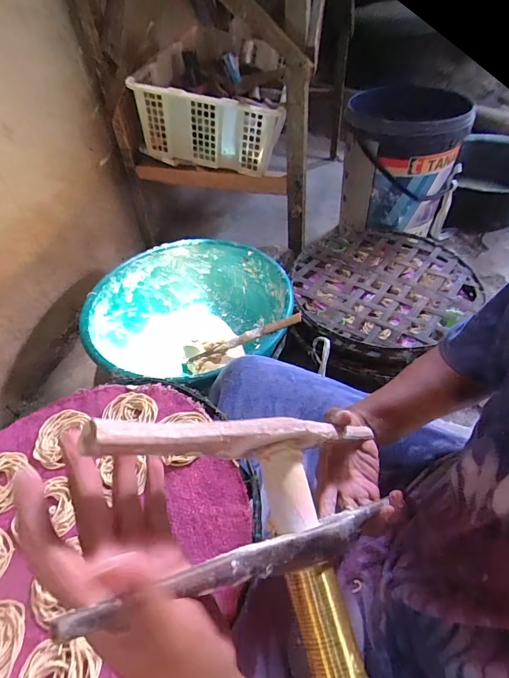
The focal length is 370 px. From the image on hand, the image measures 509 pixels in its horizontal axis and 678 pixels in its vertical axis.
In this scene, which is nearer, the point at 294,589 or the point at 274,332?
the point at 294,589

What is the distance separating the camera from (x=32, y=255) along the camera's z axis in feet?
2.58

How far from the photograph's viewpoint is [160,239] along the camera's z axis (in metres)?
1.28

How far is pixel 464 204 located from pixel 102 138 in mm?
1323

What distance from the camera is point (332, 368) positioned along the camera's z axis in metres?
0.73

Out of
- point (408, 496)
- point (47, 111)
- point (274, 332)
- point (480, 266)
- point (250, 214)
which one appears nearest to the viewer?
point (408, 496)

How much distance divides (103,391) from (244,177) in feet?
2.22

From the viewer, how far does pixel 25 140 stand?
727 millimetres

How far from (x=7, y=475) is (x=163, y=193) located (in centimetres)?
96.8

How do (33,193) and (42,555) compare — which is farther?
(33,193)

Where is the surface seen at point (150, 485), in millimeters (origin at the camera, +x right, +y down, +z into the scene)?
(-71, 101, 254)

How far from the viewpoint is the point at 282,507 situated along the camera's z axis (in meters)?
0.26

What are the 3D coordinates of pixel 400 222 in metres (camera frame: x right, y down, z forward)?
(0.396, -0.318, 1.006)

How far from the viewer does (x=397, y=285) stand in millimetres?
826

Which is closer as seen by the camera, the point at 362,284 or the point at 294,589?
the point at 294,589

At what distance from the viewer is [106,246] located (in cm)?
102.8

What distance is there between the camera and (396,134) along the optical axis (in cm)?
86.7

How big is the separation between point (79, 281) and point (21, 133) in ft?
1.05

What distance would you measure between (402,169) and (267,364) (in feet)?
2.21

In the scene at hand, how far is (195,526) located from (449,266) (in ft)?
2.58

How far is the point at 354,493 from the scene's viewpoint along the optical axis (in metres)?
0.37

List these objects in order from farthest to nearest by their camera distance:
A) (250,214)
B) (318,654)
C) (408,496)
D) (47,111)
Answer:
1. (250,214)
2. (47,111)
3. (408,496)
4. (318,654)

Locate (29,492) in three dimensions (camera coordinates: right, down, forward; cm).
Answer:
(-11.9, 8.1, 19.5)
